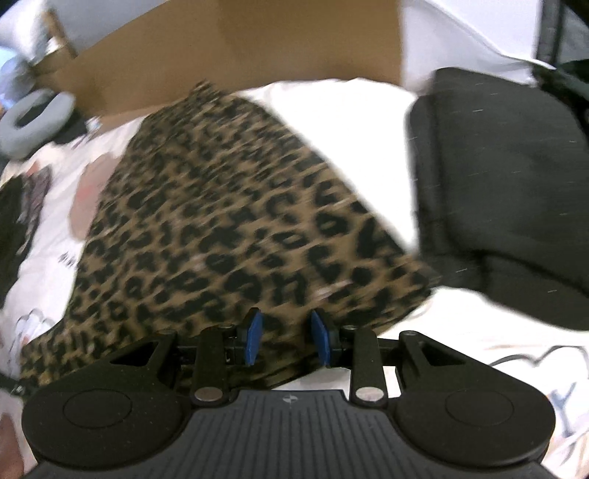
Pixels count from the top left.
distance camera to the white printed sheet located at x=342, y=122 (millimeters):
293
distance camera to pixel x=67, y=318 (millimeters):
202
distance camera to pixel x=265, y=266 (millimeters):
199
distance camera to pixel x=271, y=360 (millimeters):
168
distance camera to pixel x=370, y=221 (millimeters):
193
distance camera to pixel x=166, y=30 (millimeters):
325
